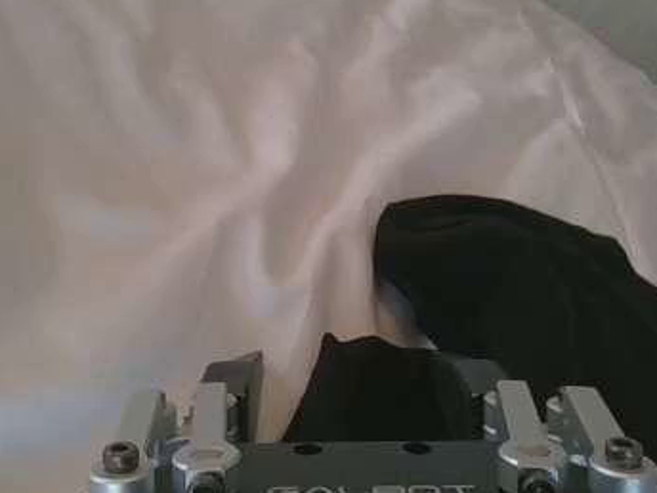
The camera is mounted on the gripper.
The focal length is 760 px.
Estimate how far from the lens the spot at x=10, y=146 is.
Around 22.4 cm.
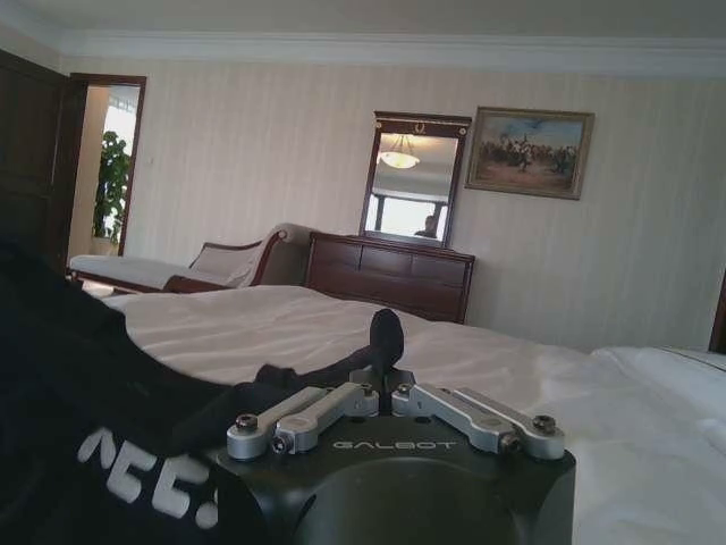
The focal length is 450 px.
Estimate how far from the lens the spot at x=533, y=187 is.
Around 320.3 cm.
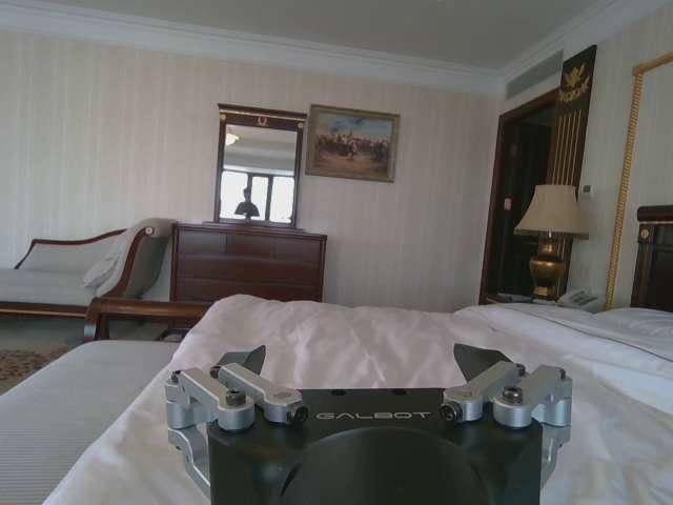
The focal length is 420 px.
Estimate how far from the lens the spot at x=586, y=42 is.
Around 277.1 cm.
